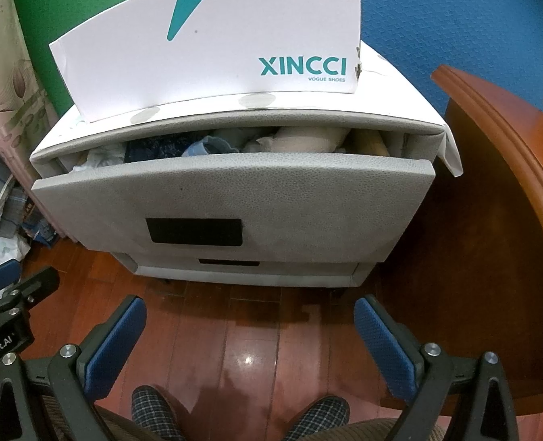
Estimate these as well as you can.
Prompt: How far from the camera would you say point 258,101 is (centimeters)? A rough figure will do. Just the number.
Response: 19

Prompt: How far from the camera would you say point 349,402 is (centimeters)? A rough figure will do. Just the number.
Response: 40

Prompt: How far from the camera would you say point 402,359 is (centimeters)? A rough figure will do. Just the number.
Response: 6

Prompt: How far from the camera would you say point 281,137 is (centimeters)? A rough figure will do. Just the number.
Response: 25

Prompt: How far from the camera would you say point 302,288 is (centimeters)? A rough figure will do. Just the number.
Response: 56

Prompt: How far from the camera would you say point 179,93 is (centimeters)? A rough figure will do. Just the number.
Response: 20

